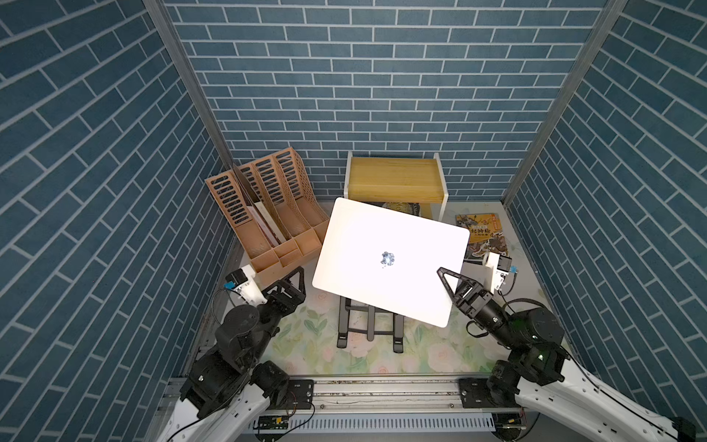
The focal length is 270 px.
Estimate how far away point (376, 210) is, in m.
0.611
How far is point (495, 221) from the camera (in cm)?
112.5
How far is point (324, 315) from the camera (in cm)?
89.9
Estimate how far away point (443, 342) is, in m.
0.845
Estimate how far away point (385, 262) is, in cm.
59.1
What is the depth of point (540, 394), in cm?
60.9
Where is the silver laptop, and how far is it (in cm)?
(389, 260), 58.9 cm
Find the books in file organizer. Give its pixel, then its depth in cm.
(274, 238), 93.8 cm
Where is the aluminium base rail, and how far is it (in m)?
(444, 399), 0.753 m
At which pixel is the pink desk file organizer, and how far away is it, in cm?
(276, 214), 102.3 cm
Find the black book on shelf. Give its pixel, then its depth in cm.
(406, 207), 97.1 cm
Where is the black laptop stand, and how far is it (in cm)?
(345, 306), 85.6 cm
